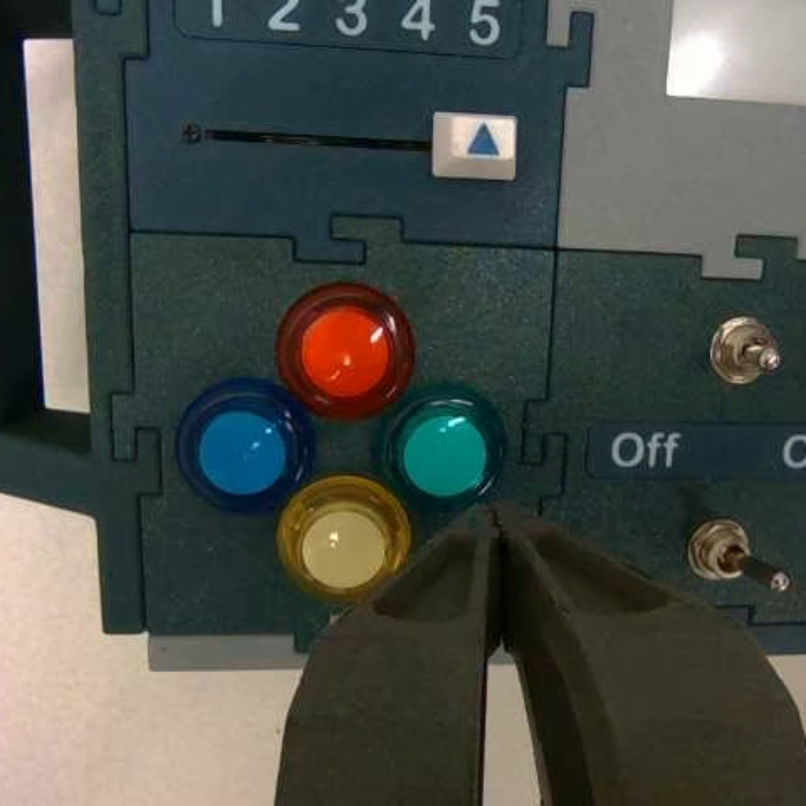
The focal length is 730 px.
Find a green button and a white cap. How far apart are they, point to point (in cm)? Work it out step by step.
Green button: pixel (442, 455), depth ≈ 17.2 cm
White cap: pixel (474, 146), depth ≈ 15.5 cm
Difference across the image ≈ 6.7 cm
Depth difference = 17.2 - 15.5 = 1.7 cm
Distance = √(difference across the image² + depth difference²) = √(6.7² + 1.7²) = 6.9 cm
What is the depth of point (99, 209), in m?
0.162
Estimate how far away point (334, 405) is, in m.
0.170
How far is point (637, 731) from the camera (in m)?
0.070
